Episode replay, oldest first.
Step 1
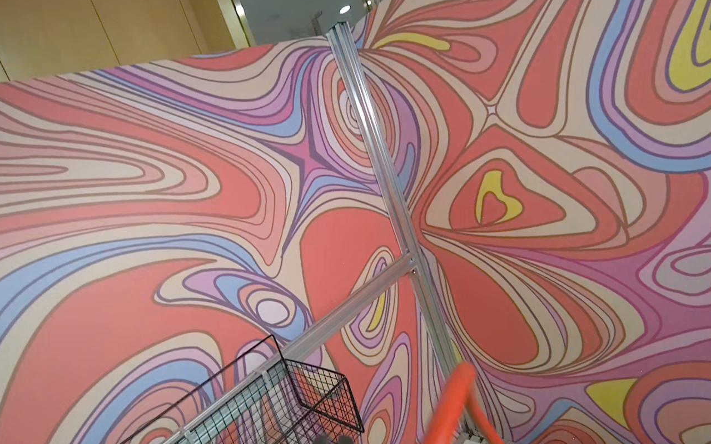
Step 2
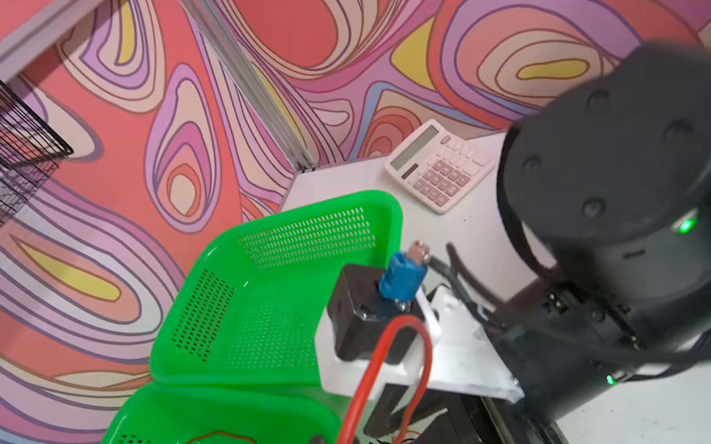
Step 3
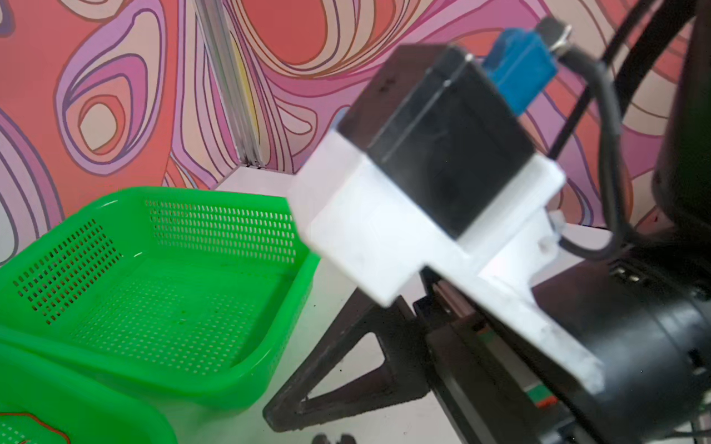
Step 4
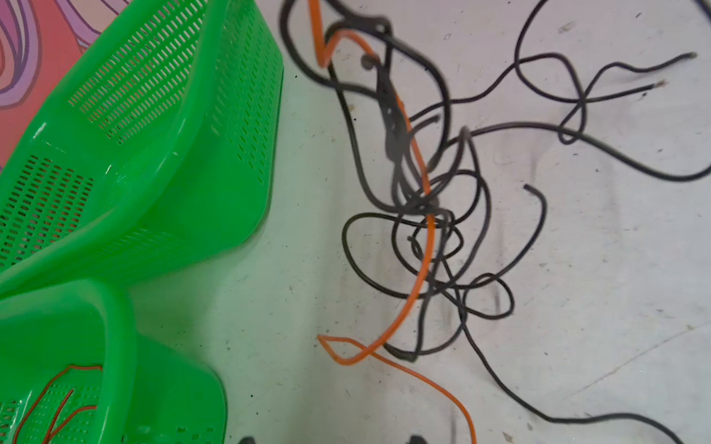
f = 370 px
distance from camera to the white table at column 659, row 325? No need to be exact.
0.14 m
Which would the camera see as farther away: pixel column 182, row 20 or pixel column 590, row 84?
pixel column 182, row 20
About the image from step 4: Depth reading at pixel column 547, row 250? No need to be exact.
0.17 m
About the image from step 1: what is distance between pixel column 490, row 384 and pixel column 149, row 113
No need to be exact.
0.89 m
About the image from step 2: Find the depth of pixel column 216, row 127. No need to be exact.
0.71 m
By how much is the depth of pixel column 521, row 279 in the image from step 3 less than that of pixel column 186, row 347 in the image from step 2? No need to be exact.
0.46 m
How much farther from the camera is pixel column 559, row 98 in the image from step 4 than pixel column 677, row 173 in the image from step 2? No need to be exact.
0.09 m
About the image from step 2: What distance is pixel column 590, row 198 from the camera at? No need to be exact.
0.12 m
